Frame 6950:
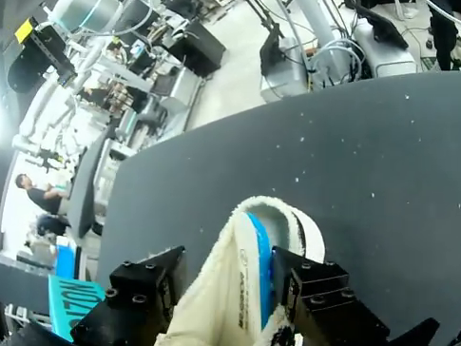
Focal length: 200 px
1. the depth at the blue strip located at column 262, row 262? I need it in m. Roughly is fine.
Roughly 0.11 m.
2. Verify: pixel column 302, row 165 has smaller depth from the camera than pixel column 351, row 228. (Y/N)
N
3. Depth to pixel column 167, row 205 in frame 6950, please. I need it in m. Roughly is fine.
0.31 m from the camera.
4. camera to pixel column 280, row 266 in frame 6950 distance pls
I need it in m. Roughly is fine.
Its depth is about 0.09 m.
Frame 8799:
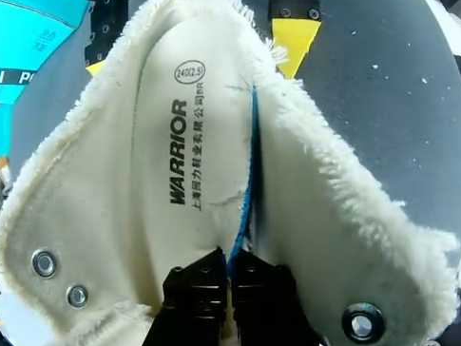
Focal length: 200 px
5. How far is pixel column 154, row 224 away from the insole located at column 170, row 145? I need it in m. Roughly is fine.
Looks like 0.04 m.
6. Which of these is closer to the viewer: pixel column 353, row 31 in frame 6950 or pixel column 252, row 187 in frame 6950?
Pixel column 252, row 187 in frame 6950 is the nearer one.
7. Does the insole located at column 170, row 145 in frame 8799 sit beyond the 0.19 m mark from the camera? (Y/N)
N
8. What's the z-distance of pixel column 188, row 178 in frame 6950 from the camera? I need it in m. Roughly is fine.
Approximately 0.29 m.
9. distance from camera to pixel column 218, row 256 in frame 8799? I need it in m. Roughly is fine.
Around 0.10 m.
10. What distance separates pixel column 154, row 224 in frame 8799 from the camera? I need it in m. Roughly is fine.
0.10 m from the camera.
